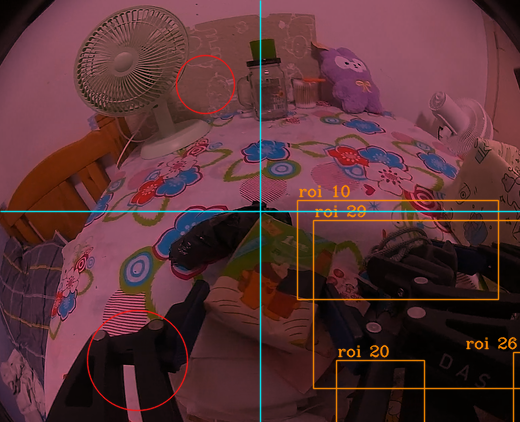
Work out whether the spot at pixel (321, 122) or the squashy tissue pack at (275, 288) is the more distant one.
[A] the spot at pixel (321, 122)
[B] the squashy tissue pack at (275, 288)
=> [A] the spot at pixel (321, 122)
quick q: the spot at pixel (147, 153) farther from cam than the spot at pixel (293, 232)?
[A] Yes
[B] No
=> [A] Yes
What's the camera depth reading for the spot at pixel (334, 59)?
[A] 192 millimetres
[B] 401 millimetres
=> [B] 401 millimetres
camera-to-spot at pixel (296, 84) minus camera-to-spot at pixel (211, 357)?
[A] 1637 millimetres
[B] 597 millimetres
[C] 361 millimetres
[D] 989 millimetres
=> [C] 361 millimetres
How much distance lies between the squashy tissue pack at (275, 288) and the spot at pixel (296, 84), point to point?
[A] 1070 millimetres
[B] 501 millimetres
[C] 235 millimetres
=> [B] 501 millimetres
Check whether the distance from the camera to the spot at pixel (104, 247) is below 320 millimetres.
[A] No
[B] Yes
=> [B] Yes
